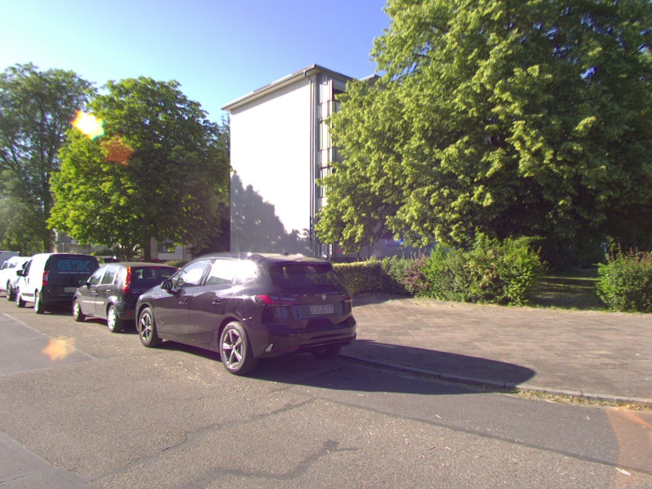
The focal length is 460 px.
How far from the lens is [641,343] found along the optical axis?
7628mm

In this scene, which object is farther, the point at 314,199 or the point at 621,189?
the point at 314,199

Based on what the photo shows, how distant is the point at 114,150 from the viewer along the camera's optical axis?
22008 millimetres

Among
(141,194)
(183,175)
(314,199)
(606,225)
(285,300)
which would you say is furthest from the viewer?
(314,199)

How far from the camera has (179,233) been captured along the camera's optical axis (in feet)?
76.3

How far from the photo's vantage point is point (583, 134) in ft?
42.9

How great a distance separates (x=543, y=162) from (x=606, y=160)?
5.32ft

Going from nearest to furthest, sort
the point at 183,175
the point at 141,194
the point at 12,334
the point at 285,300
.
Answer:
the point at 285,300, the point at 12,334, the point at 141,194, the point at 183,175

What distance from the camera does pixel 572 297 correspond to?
1395cm

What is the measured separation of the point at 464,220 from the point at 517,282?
8.93 feet

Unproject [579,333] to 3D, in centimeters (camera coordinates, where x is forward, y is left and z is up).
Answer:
(853, -465, -159)

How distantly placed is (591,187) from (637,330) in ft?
18.1

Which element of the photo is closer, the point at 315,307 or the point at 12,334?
the point at 315,307

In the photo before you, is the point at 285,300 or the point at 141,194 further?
the point at 141,194

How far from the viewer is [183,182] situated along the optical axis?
21794mm

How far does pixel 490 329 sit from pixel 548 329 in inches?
43.3

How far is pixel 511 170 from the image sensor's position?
47.8ft

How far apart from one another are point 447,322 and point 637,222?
12.8m

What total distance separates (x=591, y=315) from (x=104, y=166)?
20453mm

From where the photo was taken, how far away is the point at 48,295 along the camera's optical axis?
495 inches

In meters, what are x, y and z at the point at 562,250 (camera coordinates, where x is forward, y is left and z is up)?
(25.61, -13.01, -0.34)

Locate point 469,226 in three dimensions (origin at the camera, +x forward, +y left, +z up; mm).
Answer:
(14173, -4412, 528)

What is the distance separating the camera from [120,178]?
2175 cm
